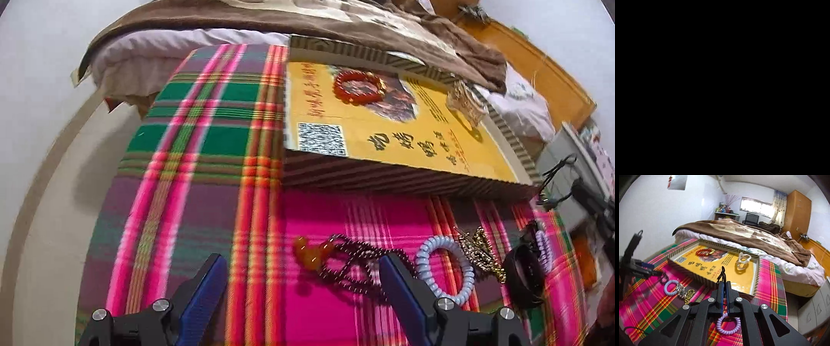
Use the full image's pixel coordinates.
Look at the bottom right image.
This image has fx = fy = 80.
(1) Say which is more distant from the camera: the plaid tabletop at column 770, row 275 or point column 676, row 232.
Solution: point column 676, row 232
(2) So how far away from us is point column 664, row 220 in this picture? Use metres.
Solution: It's about 0.959 m away.
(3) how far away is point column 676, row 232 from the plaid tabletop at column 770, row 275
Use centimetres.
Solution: My estimate is 93.0 cm.
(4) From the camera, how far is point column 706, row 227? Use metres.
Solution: That's 0.833 m.
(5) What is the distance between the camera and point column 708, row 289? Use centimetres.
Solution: It's about 21.2 cm away.
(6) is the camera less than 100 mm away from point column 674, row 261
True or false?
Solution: False.
